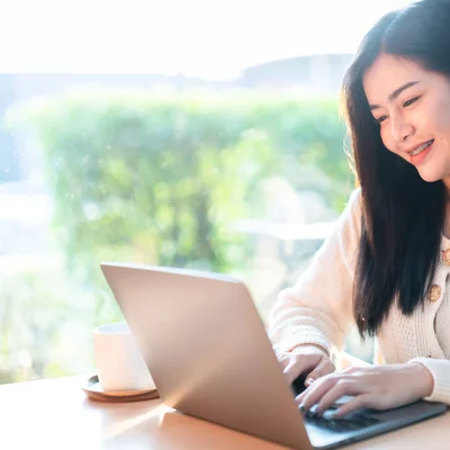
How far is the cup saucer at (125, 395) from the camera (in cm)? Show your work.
Opposite edges: (85, 381), (158, 397)
Actual size ≈ 12.1 cm
Size in the image = √((158 − 85)² + (397 − 381)²) = 75 px
Focal length ≈ 820 px
Distance from the camera = focal length × actual size / size in the image = 820 × 12.1 / 75 = 132.3 cm
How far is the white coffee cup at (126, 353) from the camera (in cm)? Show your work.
Opposite edges: (123, 322), (123, 391)
Actual size ≈ 11.2 cm
Size in the image = 391 − 322 = 69 px
Distance from the camera = focal length × actual size / size in the image = 820 × 11.2 / 69 = 133.1 cm
